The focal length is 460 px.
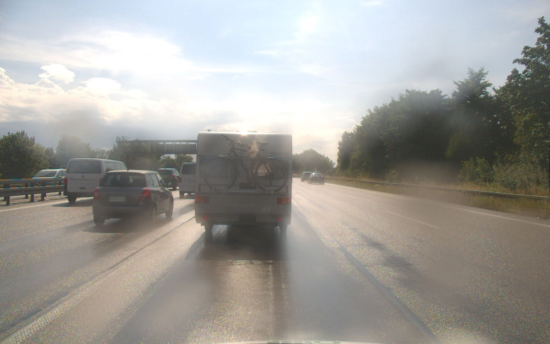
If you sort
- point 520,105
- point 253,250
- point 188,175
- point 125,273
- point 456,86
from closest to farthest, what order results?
point 125,273
point 253,250
point 520,105
point 188,175
point 456,86

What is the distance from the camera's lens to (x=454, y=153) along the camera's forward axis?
34843 millimetres

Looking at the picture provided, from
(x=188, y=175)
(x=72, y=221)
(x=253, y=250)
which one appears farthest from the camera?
(x=188, y=175)

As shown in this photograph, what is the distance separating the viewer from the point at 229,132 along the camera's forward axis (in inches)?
406

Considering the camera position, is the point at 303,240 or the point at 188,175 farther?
the point at 188,175

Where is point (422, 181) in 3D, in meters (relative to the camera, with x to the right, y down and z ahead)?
(10.46, 0.87, 33.86)

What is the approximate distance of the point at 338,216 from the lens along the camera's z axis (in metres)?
16.4

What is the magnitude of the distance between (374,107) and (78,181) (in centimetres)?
4713

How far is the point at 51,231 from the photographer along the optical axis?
1141 centimetres

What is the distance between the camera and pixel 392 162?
53.5 metres

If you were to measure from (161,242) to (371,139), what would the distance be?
5238 centimetres

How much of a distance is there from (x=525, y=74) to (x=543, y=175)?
4.72m

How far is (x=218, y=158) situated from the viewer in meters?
9.69

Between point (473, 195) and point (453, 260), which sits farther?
point (473, 195)

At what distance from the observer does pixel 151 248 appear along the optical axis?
9126 millimetres

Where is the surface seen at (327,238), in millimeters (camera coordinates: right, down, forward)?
(1111, 1538, 10731)

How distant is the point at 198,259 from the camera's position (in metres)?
8.11

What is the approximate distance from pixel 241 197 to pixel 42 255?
3906mm

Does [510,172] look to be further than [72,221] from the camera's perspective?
Yes

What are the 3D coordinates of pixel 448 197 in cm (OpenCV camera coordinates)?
(975, 155, 2665)

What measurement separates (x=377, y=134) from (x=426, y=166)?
32.1ft

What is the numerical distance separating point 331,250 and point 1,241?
682cm

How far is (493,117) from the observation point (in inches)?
1485
